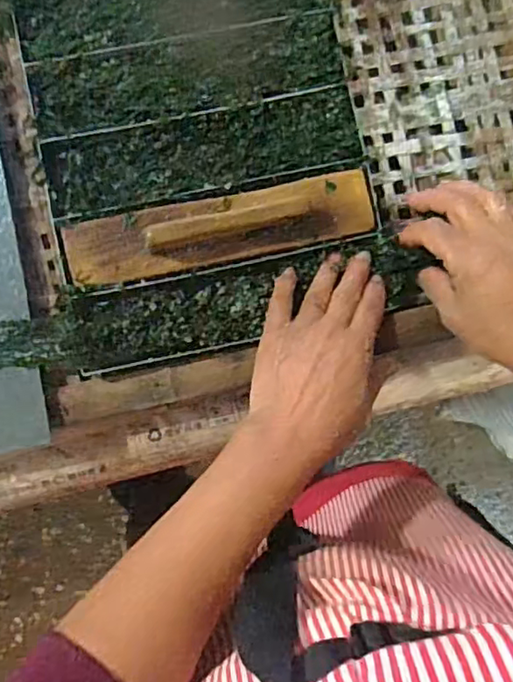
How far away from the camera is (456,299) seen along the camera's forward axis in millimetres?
431

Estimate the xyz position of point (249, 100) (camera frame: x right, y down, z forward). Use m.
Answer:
(-0.005, -0.185, 0.450)

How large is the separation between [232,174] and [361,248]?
0.382 feet

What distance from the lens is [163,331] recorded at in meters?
0.449

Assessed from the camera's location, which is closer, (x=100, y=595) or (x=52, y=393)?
(x=100, y=595)

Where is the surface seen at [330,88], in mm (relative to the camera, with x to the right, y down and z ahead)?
(58, -197, 457)

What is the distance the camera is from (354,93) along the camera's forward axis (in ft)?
1.580

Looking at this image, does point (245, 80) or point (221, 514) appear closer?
point (221, 514)

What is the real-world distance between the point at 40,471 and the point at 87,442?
0.050 meters

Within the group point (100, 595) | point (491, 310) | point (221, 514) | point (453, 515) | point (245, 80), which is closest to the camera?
point (100, 595)

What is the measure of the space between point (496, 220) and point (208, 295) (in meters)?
0.217

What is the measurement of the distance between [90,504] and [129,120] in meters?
1.125

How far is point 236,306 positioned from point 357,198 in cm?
12.4

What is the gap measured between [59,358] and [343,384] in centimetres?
20.3

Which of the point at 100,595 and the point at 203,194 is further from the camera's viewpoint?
the point at 203,194

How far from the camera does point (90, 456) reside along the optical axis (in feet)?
1.671

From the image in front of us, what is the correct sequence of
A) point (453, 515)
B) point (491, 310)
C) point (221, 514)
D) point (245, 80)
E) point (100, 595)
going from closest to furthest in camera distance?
point (100, 595) → point (221, 514) → point (491, 310) → point (245, 80) → point (453, 515)

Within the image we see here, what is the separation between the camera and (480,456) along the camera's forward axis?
134.2 cm

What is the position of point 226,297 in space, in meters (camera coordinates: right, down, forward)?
(-0.024, -0.034, 0.460)

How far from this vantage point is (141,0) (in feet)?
1.477

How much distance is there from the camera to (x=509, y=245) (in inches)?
16.42

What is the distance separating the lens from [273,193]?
0.444 m

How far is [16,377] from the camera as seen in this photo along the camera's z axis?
0.436m
